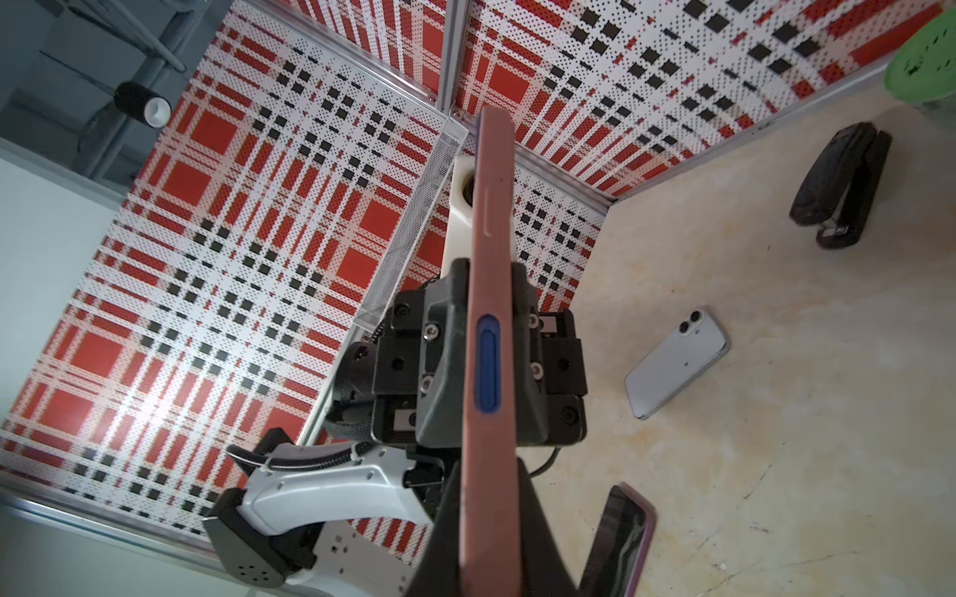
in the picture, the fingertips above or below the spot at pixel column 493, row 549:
Above.
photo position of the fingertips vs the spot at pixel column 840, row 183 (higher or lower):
Lower.
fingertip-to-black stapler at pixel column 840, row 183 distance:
39 centimetres.
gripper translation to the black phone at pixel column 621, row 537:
16 centimetres to the right, then 32 centimetres down, then 16 centimetres forward.
